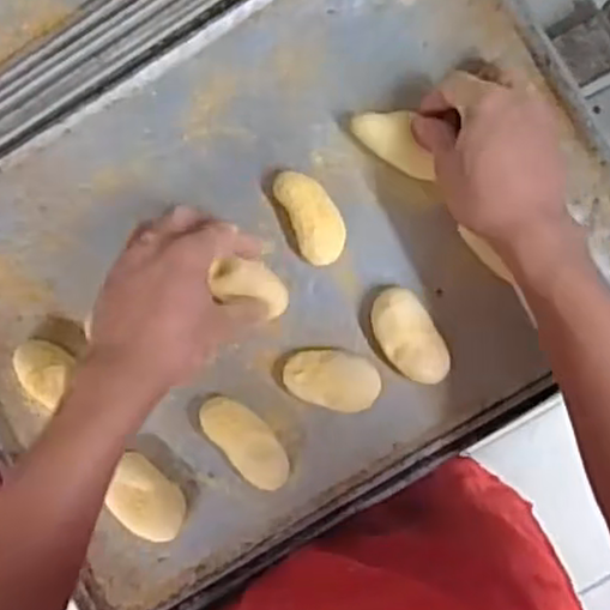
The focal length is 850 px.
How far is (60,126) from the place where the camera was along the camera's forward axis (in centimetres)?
59.7

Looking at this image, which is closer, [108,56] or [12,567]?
[12,567]

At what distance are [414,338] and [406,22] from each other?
0.216 m

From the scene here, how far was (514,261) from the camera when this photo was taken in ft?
1.553

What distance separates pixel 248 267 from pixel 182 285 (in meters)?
0.067

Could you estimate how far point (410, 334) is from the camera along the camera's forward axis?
0.557m

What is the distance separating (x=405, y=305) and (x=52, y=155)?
10.48 inches

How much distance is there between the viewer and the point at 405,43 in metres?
0.584

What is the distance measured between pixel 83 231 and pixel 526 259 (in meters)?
0.313

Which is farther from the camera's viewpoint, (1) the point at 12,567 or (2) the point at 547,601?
(2) the point at 547,601

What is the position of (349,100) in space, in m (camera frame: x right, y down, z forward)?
(0.031, -0.140, 0.584)

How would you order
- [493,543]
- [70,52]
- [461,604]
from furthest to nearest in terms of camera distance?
[493,543] → [70,52] → [461,604]

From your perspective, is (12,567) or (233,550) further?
(233,550)

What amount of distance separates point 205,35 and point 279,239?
0.485 ft

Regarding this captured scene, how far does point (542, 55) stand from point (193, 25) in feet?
0.777

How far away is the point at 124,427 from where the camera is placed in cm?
46.9

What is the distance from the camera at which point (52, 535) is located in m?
0.440

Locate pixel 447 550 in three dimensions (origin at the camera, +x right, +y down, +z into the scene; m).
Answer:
(0.095, 0.163, 0.557)

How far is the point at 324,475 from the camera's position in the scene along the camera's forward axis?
574 mm

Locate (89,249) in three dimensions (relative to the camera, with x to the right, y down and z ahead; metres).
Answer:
(-0.153, -0.039, 0.610)

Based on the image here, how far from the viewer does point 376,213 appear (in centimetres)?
58.3

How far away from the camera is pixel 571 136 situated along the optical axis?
0.562m

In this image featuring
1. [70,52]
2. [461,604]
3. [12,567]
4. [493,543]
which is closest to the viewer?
[12,567]
